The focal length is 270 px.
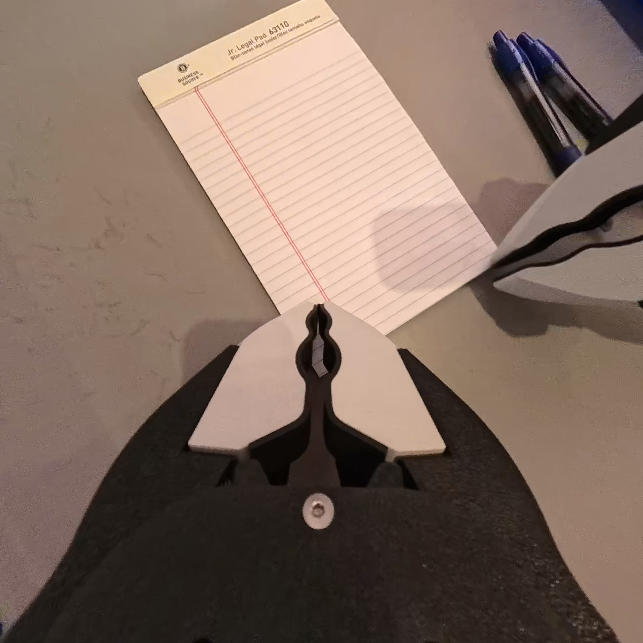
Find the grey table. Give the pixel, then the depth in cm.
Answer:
(87, 243), 14.9 cm

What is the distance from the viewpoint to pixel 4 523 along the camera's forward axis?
0.428 ft

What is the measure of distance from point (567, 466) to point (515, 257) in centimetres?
11.6

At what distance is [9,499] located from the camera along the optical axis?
13.2cm

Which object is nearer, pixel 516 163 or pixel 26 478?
pixel 26 478

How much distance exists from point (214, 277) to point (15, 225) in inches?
4.45

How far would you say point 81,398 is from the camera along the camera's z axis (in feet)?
0.458

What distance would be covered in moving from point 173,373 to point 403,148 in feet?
0.610

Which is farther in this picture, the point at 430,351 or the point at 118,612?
the point at 430,351

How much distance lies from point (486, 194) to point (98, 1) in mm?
269

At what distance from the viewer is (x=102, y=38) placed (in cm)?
16.5

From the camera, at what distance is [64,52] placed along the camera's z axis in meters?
0.163

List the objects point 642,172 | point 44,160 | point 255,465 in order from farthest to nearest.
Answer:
1. point 44,160
2. point 642,172
3. point 255,465

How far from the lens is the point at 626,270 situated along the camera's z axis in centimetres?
9.9

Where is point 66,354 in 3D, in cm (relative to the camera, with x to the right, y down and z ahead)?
(-13.4, 1.7, 14.2)

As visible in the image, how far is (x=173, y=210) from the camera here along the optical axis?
0.154m

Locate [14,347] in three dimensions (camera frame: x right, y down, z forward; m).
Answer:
(-0.160, 0.013, 0.141)

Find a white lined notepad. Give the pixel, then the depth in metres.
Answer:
(313, 174), 0.159 metres

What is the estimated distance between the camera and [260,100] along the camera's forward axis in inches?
6.44
